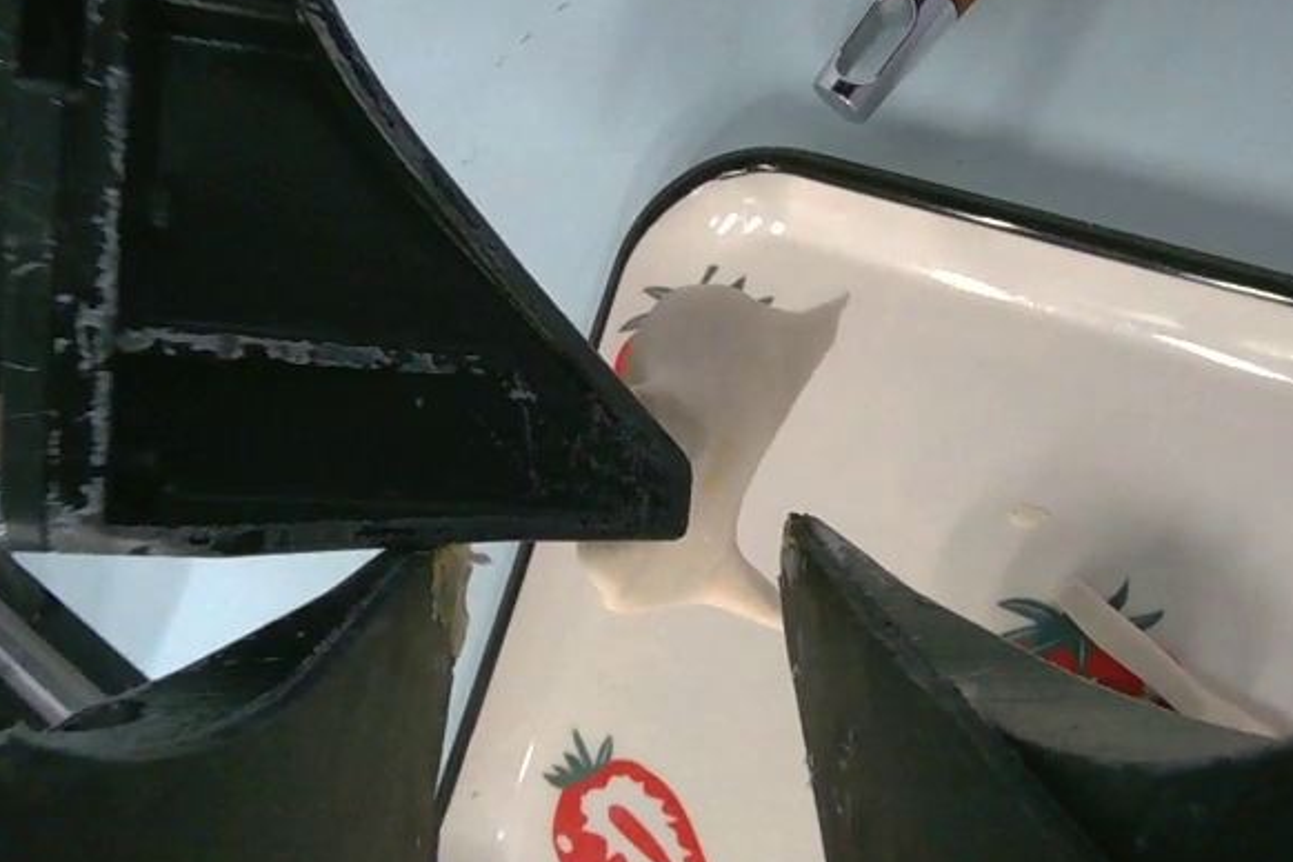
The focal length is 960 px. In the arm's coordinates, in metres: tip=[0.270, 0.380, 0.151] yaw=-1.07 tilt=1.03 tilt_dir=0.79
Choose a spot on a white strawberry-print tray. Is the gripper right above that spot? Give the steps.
White strawberry-print tray: at (1096, 414)
Spot straight below the gripper: (620, 540)
Offset right in the image: about 0.069 m
Offset up in the image: about 0.028 m
Image right, in the arm's axes = (cos(yaw), sin(yaw)) = (cos(-1.07), sin(-1.07)) = (0.480, -0.877)
Image up, in the arm's axes = (-sin(yaw), cos(yaw)) = (0.877, 0.480)
Move = offset right * image right + offset up * image up = 0.069 * (0.480, -0.877) + 0.028 * (0.877, 0.480) = (0.058, -0.047) m
Target = tip + move = (0.270, 0.380) + (0.058, -0.047) = (0.328, 0.333) m
Length of the move = sqrt(0.058^2 + (-0.047)^2) = 0.075 m
Lined up (within 0.02 m)? 0.075 >= 0.02, so no
